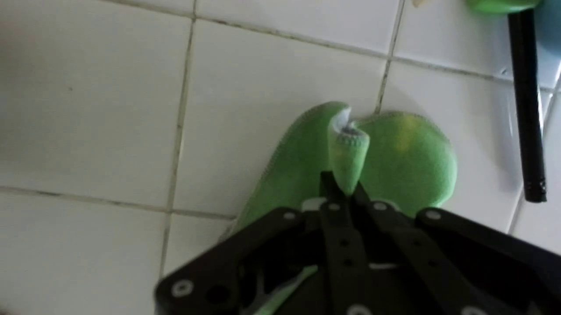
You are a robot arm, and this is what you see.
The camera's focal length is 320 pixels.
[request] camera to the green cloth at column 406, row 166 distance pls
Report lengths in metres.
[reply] 0.184 metres
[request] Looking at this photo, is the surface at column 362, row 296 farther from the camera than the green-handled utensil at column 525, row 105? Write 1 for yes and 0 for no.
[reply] 0
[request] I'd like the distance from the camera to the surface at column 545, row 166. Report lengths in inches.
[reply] 7.8 inches
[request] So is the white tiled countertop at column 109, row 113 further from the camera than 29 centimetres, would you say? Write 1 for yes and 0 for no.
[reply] 0
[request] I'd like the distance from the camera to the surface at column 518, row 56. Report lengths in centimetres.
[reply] 18.1 centimetres
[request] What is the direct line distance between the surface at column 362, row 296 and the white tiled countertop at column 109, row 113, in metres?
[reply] 0.163 metres
